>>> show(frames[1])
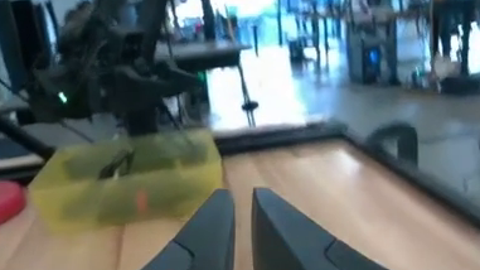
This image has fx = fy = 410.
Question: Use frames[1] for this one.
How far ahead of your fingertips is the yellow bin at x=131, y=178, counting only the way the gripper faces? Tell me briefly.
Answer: About 37.8 cm.

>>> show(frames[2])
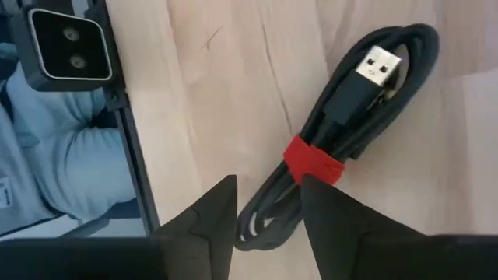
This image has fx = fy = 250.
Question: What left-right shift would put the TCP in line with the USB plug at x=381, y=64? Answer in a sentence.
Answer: It's 4.3 cm right.

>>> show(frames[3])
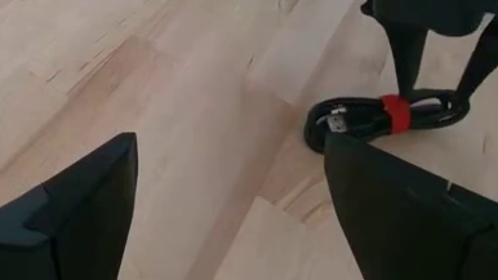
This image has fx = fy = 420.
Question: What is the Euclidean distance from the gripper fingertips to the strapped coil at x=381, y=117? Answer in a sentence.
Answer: It measures 22.4 cm.

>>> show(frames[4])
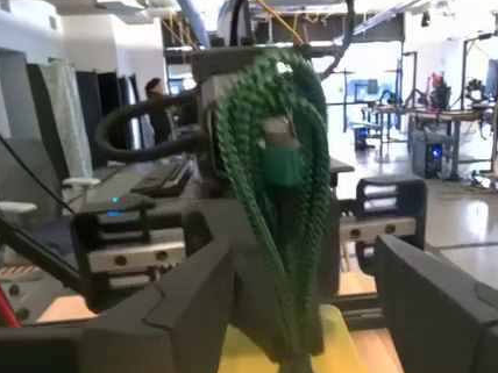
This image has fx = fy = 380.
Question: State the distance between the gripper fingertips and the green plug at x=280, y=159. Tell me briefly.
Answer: About 2.9 cm straight-line.

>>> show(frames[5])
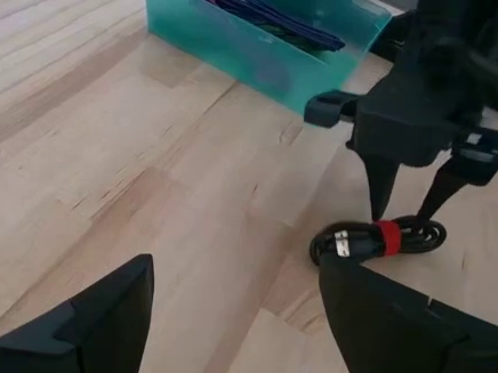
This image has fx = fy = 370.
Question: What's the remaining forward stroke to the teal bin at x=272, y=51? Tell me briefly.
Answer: The teal bin at x=272, y=51: 30.9 cm.

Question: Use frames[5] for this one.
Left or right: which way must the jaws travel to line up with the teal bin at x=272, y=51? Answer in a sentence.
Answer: It's right for the teal bin at x=272, y=51.

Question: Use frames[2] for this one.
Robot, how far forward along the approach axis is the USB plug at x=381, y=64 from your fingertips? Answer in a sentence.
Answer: The USB plug at x=381, y=64 is 0.8 cm ahead.

